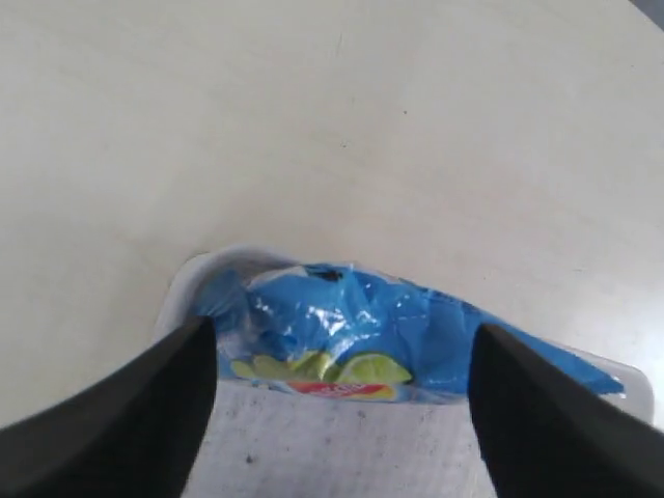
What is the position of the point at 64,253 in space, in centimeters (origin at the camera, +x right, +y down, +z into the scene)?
(-11.1, 1.0, 21.5)

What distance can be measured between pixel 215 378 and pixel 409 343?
0.182 ft

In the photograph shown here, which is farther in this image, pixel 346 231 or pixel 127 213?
pixel 346 231

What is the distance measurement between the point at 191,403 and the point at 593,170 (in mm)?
324

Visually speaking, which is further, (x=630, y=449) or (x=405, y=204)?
(x=405, y=204)

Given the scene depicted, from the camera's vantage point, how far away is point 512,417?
9.6cm

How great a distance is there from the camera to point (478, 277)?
0.306 metres

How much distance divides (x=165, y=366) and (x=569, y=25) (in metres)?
0.337

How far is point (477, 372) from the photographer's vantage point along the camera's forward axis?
0.371ft

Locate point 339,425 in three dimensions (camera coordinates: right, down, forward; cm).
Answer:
(0.5, 10.1, 26.5)

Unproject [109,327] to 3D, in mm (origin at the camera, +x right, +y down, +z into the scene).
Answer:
(-96, 42, 223)

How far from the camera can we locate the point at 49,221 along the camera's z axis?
0.212 metres

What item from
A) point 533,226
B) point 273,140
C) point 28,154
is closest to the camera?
point 28,154

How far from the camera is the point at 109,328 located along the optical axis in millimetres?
223

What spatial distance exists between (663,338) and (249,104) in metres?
0.346

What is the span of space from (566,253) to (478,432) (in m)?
0.255

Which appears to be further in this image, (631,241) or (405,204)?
(631,241)

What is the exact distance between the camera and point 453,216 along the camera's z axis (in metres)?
0.297

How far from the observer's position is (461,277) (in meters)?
0.301

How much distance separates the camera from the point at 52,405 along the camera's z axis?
8.46 inches

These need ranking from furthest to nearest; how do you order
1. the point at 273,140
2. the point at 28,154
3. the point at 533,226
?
the point at 533,226 > the point at 273,140 > the point at 28,154

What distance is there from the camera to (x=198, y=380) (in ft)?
0.344

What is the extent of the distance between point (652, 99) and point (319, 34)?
25.7 centimetres
